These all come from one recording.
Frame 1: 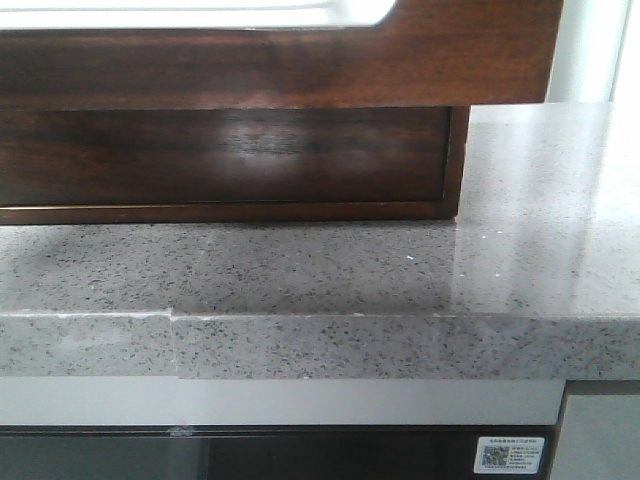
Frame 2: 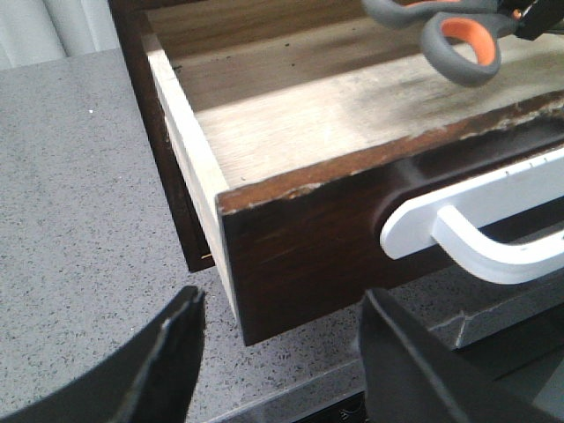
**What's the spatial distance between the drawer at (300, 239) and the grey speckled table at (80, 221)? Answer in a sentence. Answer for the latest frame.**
A straight line from the drawer at (300, 239) to the grey speckled table at (80, 221) would be 0.321 m long.

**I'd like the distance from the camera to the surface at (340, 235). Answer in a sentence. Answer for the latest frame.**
The z-distance from the camera to the surface at (340, 235) is 0.148 m.

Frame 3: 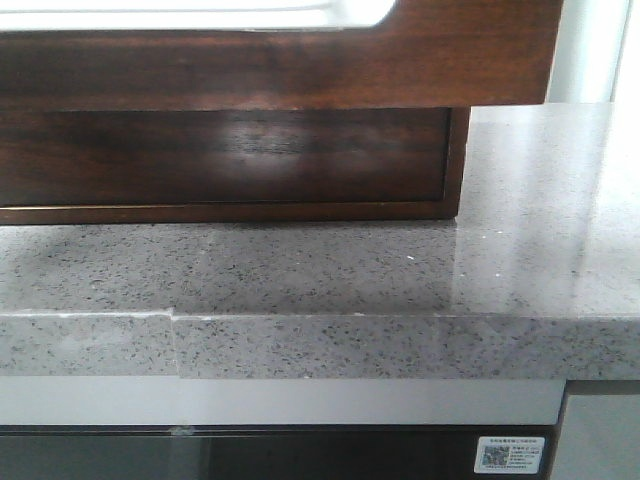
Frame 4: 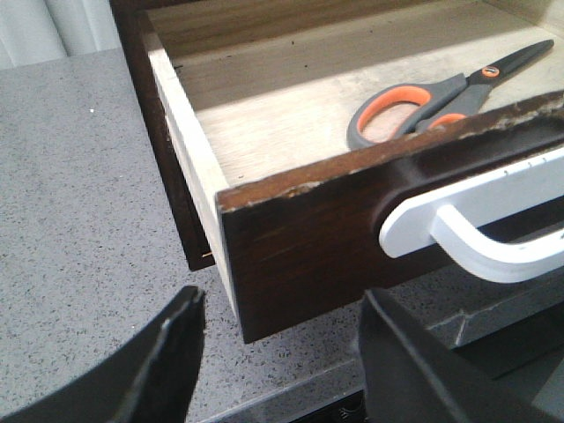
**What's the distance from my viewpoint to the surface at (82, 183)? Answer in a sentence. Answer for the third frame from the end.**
From the look of it, the surface at (82, 183) is 0.442 m from the camera.

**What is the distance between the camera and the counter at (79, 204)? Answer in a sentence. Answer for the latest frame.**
From where the picture was taken, the counter at (79, 204) is about 0.418 m away.

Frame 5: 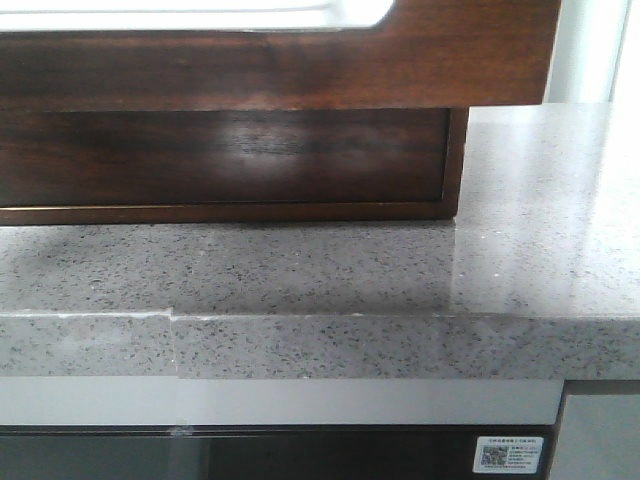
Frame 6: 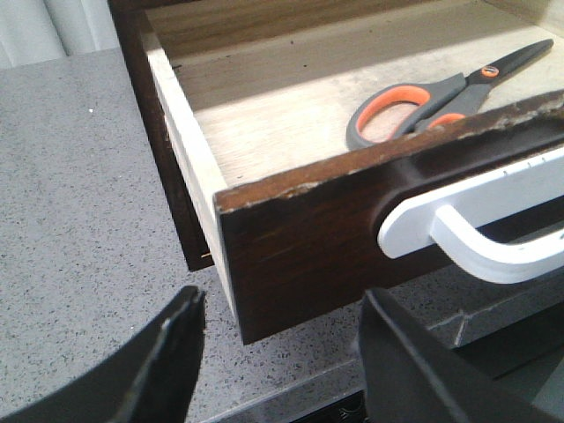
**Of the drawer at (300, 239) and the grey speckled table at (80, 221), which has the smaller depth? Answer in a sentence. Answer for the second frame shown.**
Of the grey speckled table at (80, 221) and the drawer at (300, 239), the one nearer the lens is the drawer.

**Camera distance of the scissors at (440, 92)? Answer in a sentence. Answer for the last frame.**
The range from the camera to the scissors at (440, 92) is 0.286 m.

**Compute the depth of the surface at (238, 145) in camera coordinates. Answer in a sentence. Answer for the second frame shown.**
From where the picture was taken, the surface at (238, 145) is about 0.273 m away.

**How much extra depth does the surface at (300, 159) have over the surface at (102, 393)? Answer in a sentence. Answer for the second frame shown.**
Relative to the camera, the surface at (300, 159) is deeper than the surface at (102, 393) by 0.197 m.

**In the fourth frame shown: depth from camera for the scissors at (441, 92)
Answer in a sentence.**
In camera coordinates, the scissors at (441, 92) have a depth of 0.284 m.

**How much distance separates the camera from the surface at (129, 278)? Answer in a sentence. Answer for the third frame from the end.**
The distance between the lens and the surface at (129, 278) is 0.347 m.

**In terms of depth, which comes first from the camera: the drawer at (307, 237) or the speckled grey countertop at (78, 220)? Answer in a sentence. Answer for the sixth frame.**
From the camera's viewpoint, the closer of the drawer at (307, 237) and the speckled grey countertop at (78, 220) is the drawer.

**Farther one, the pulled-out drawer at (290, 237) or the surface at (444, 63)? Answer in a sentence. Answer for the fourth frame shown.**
Comparing how far the pulled-out drawer at (290, 237) and the surface at (444, 63) are from the camera, the farther is the surface at (444, 63).

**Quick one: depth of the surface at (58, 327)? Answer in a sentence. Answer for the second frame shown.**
The surface at (58, 327) has a depth from the camera of 0.315 m.

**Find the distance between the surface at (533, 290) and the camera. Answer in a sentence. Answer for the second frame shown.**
The camera is separated from the surface at (533, 290) by 0.314 m.

